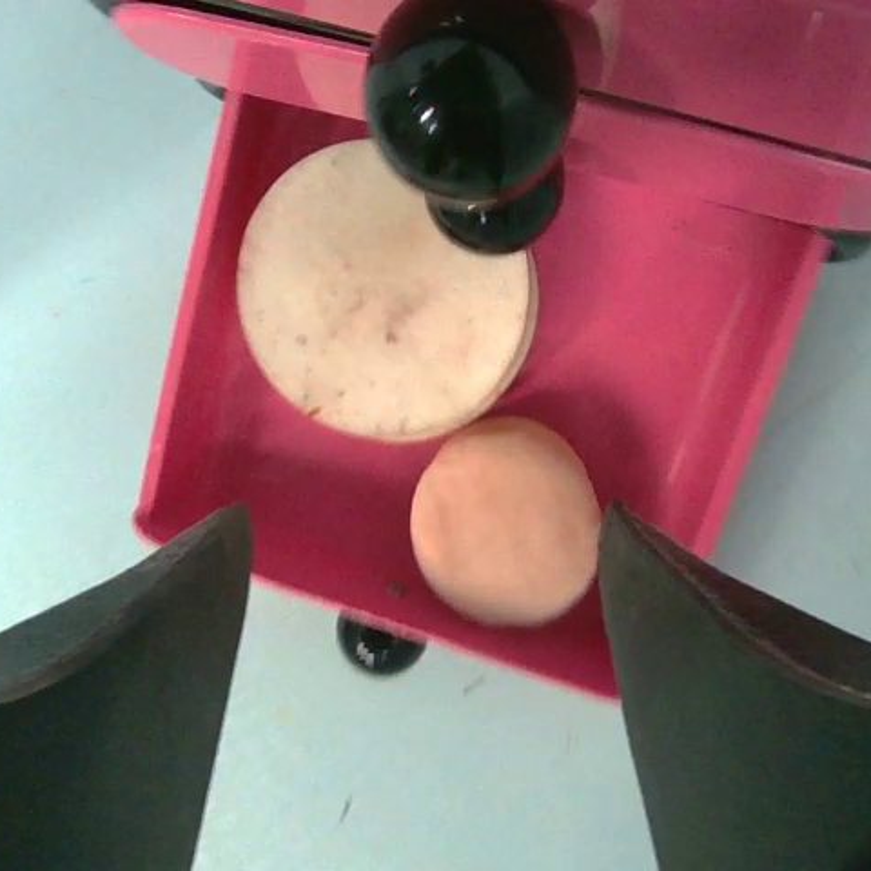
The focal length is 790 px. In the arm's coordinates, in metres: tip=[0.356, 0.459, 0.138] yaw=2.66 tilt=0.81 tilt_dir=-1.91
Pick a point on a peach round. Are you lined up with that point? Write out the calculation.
Peach round: pixel (505, 519)
Where the gripper would land if it went straight down: (466, 466)
Error right in the picture ≈ 0.011 m
Error up in the picture ≈ -0.015 m
Picture right, in the arm's axes = (cos(yaw), sin(yaw)) = (cos(2.66), sin(2.66)) = (-0.886, 0.463)
Picture up, in the arm's axes = (-sin(yaw), cos(yaw)) = (-0.463, -0.886)
Move = error right * picture right + error up * picture up = 0.011 * (-0.886, 0.463) + (-0.015) * (-0.463, -0.886) = (-0.003, 0.018) m
New position = tip + move = (0.356, 0.459) + (-0.003, 0.018) = (0.353, 0.477) m
Length of the move = sqrt((-0.003)^2 + 0.018^2) = 0.018 m
Lined up (within 0.02 m)? 0.018 < 0.02, so yes
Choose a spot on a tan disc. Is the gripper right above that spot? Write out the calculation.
Tan disc: pixel (380, 293)
Where the gripper would land if it went straight down: (466, 466)
Error right in the picture ≈ -0.026 m
Error up in the picture ≈ 0.052 m
Picture right, in the arm's axes = (cos(yaw), sin(yaw)) = (cos(2.66), sin(2.66)) = (-0.886, 0.463)
Picture up, in the arm's axes = (-sin(yaw), cos(yaw)) = (-0.463, -0.886)
Move = error right * picture right + error up * picture up = -0.026 * (-0.886, 0.463) + 0.052 * (-0.463, -0.886) = (-0.001, -0.058) m
New position = tip + move = (0.356, 0.459) + (-0.001, -0.058) = (0.355, 0.401) m
Length of the move = sqrt((-0.001)^2 + (-0.058)^2) = 0.058 m
Lined up (within 0.02 m)? 0.058 >= 0.02, so no
